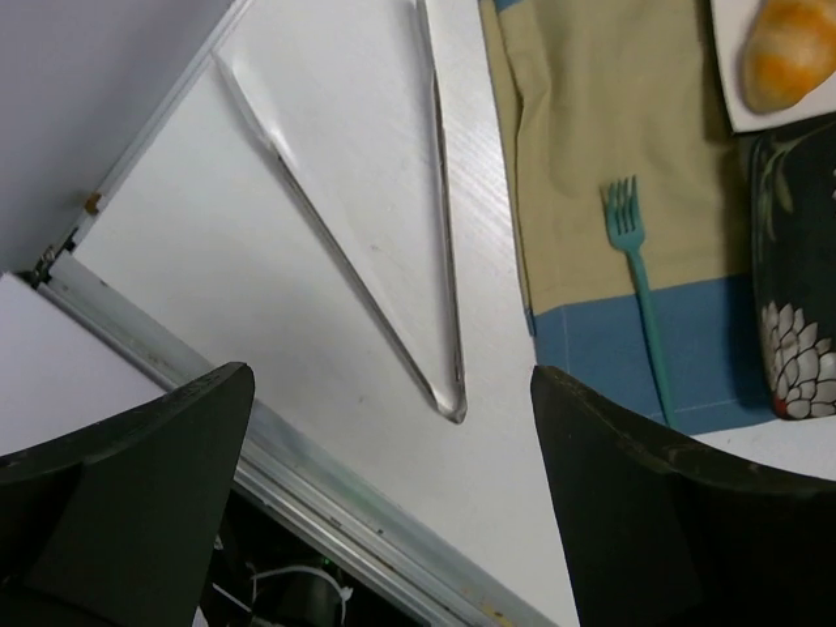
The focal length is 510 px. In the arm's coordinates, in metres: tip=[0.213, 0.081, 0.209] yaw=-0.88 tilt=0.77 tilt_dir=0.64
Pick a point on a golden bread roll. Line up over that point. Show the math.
Golden bread roll: pixel (790, 46)
Spot straight below the gripper: (389, 308)
Offset right in the image ≈ 0.224 m
Offset up in the image ≈ 0.151 m
Image right, in the arm's axes = (cos(yaw), sin(yaw)) = (cos(-0.88), sin(-0.88)) = (0.637, -0.771)
Image up, in the arm's axes = (-sin(yaw), cos(yaw)) = (0.771, 0.637)
Move = offset right × image right + offset up × image up = 0.224 × (0.637, -0.771) + 0.151 × (0.771, 0.637) = (0.259, -0.077) m
New position = tip + move = (0.213, 0.081) + (0.259, -0.077) = (0.472, 0.004) m
Length of the move = √(0.259² + (-0.077)²) = 0.270 m
Lined up to begin with (within 0.02 m)? 0.270 ≥ 0.02, so no
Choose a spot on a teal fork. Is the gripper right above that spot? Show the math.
Teal fork: pixel (625, 227)
Spot straight below the gripper: (389, 308)
Offset right in the image ≈ 0.155 m
Offset up in the image ≈ 0.055 m
Image right, in the arm's axes = (cos(yaw), sin(yaw)) = (cos(-0.88), sin(-0.88)) = (0.637, -0.771)
Image up, in the arm's axes = (-sin(yaw), cos(yaw)) = (0.771, 0.637)
Move = offset right × image right + offset up × image up = 0.155 × (0.637, -0.771) + 0.055 × (0.771, 0.637) = (0.141, -0.084) m
New position = tip + move = (0.213, 0.081) + (0.141, -0.084) = (0.354, -0.003) m
Length of the move = √(0.141² + (-0.084)²) = 0.164 m
Lined up (within 0.02 m)? 0.164 ≥ 0.02, so no
